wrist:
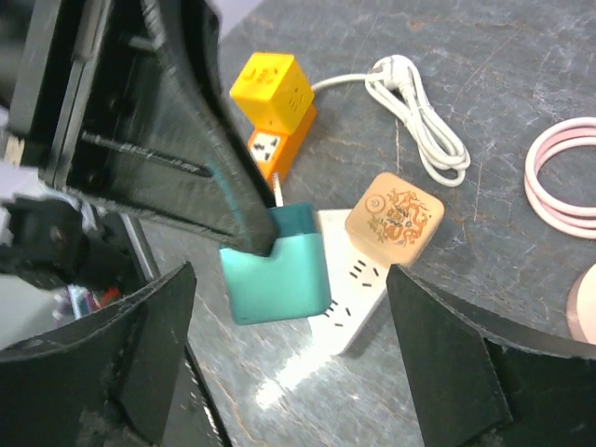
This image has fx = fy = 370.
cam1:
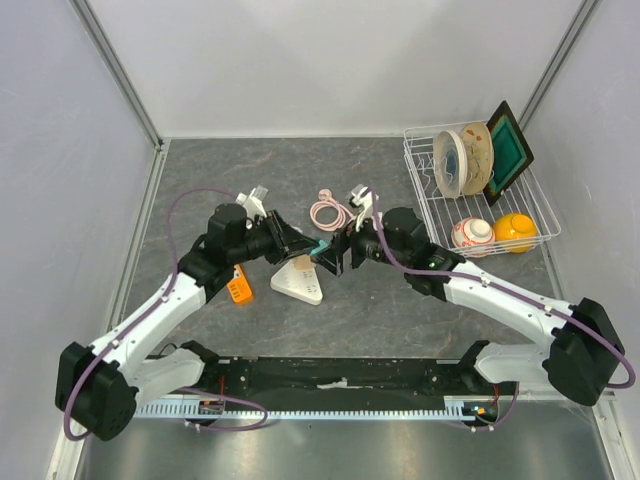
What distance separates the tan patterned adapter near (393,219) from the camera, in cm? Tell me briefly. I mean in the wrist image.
26.4cm from the camera.
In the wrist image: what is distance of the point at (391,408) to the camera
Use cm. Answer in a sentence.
The point at (391,408) sits about 30.0cm away.
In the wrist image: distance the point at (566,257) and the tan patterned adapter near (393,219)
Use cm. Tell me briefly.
Estimated: 15.2cm.
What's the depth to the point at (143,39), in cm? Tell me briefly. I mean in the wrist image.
Somewhere near 13.4cm.
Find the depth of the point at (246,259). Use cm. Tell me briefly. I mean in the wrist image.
About 14.5cm.
